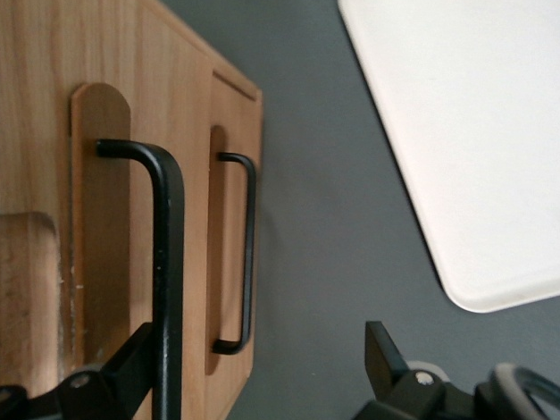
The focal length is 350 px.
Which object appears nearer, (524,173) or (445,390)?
(445,390)

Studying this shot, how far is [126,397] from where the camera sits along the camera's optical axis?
109 millimetres

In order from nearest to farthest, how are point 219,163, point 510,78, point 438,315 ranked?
point 219,163 → point 510,78 → point 438,315

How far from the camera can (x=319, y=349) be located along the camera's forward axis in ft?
1.358

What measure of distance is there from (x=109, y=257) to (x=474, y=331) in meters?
0.378

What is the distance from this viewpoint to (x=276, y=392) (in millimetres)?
434

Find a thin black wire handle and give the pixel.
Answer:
(166, 264)

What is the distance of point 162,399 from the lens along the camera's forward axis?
0.425 feet

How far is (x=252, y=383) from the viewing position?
0.441m

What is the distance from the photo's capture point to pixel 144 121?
163 mm

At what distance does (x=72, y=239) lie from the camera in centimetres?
12.7

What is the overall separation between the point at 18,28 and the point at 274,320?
380 millimetres

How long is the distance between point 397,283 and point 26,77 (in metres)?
0.368

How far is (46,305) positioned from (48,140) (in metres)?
0.059

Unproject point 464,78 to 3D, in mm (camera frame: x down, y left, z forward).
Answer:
(-133, -186, 343)

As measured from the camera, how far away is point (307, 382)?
0.422 metres

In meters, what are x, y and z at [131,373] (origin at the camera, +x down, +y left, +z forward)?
(0.054, 0.049, 0.113)

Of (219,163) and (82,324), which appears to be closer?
(82,324)
